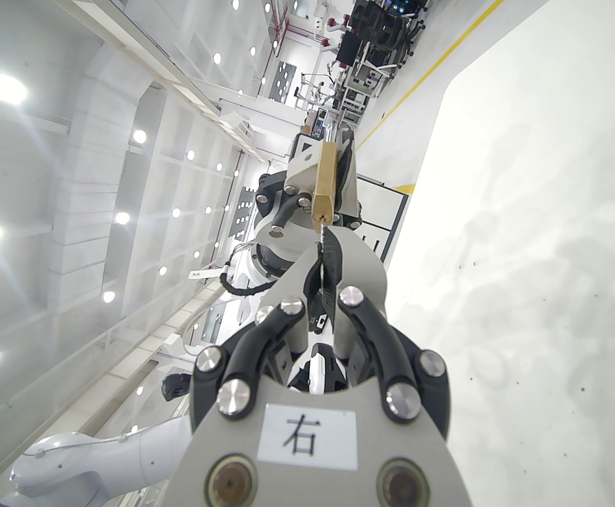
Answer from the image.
1. Compare the depth of point x=390, y=146 and the thin bright metal key located at x=322, y=226. Which is farther?
Point x=390, y=146.
2. Relative to the camera, is point x=499, y=272 farther off than point x=243, y=151? True or false?
False.
3. the camera and point x=479, y=331 more than 18 inches apart? True or false?
False.
